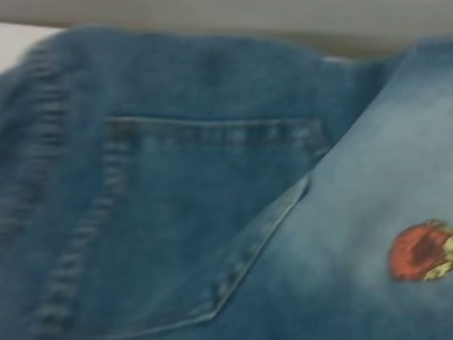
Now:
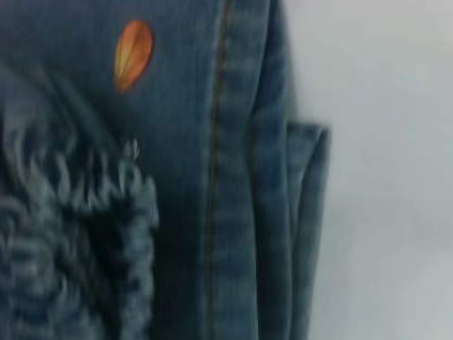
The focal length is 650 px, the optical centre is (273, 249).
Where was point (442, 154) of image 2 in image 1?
out of view
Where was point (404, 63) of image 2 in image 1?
out of view
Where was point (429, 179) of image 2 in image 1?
out of view
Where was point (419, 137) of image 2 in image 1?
out of view
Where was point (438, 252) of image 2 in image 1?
out of view
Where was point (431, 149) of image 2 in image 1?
out of view
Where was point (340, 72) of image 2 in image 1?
out of view
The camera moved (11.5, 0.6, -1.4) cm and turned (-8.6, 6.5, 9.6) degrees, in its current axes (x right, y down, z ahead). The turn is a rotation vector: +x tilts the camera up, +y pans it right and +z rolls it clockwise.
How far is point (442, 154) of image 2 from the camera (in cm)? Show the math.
Match in image 1: out of view, so can't triangulate
Estimated depth ~ 23.5 cm
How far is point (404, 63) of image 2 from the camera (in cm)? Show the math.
Match in image 1: out of view, so can't triangulate
Estimated depth ~ 24.6 cm
